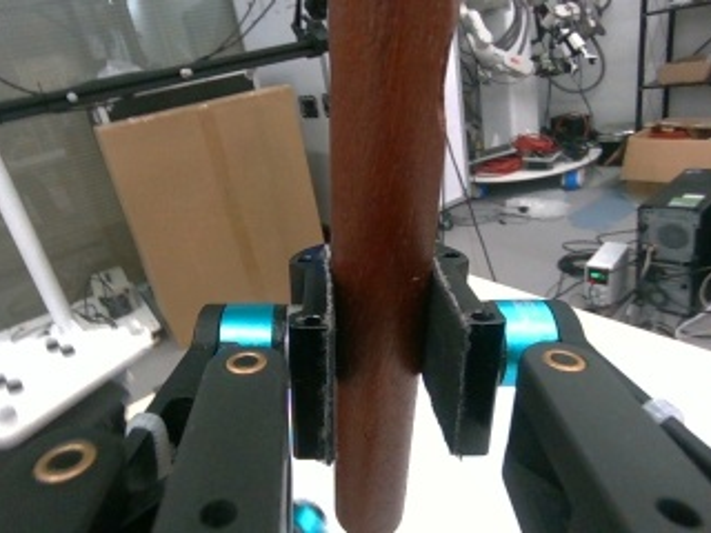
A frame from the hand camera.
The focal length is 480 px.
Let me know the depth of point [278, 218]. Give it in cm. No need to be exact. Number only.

212

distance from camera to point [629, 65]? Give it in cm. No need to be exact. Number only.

292

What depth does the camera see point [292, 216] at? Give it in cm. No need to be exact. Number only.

214

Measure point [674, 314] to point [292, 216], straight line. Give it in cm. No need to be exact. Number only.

146

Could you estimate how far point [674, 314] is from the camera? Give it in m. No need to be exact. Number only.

1.60

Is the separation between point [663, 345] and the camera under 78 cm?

yep

